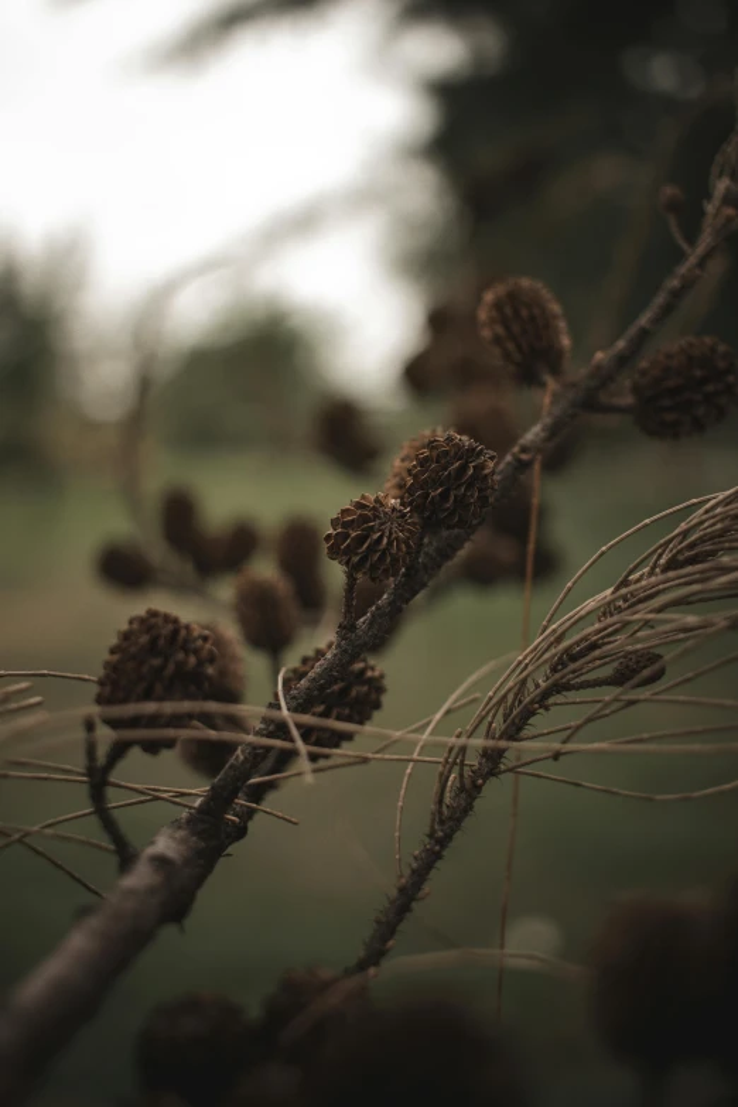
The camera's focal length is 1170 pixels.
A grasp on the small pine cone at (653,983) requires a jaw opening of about 0.5 inches.
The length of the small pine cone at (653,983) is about 0.8 inches.
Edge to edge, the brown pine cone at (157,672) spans 0.6 inches.
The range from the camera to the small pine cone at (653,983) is 5.2 inches.
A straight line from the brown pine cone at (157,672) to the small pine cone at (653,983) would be 2.8 inches long.
